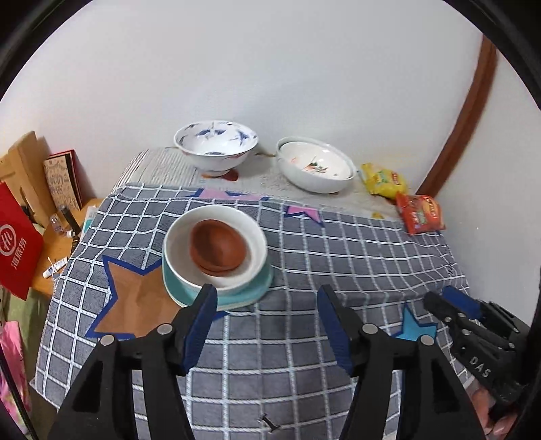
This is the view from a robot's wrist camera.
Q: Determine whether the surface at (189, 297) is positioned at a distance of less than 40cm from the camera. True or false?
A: true
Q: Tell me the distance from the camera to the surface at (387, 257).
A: Looks like 37.8cm.
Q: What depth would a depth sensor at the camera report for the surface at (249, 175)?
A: Somewhere near 45.7cm.
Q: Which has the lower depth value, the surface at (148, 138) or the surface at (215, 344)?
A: Pretty sure it's the surface at (215, 344).
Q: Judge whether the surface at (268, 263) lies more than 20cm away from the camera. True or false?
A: true
